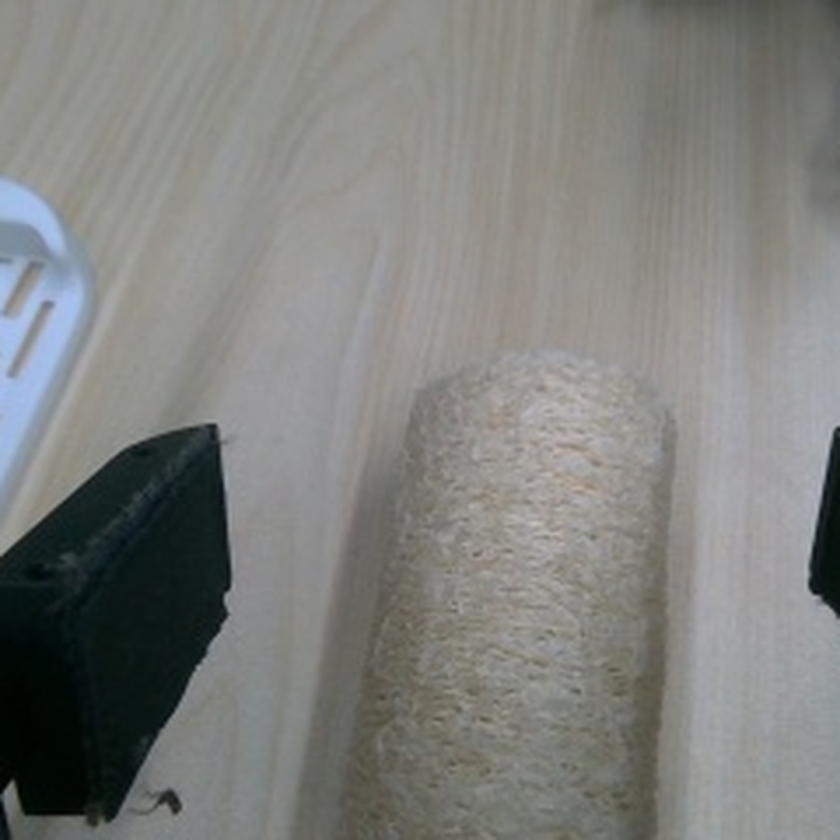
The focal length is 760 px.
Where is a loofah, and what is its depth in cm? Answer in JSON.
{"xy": [509, 712], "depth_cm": 10.2}
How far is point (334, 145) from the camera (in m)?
0.21
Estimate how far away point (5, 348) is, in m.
0.18
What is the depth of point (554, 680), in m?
0.10
